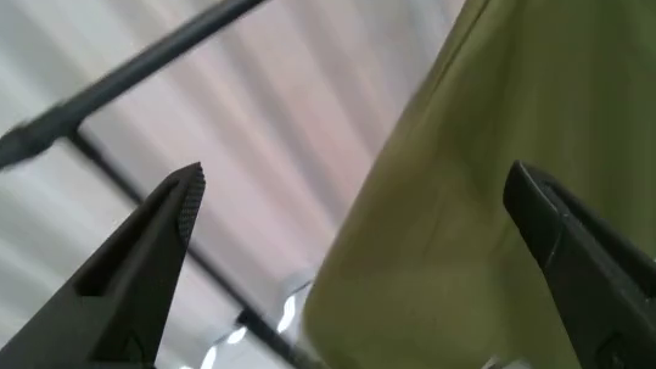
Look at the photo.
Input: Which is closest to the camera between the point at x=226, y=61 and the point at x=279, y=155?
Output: the point at x=226, y=61
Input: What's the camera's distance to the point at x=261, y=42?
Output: ~1.102 m
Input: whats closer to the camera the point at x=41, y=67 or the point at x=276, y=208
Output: the point at x=41, y=67
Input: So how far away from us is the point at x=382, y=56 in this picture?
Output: ~1.208 m
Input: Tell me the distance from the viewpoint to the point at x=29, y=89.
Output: ~0.963 m
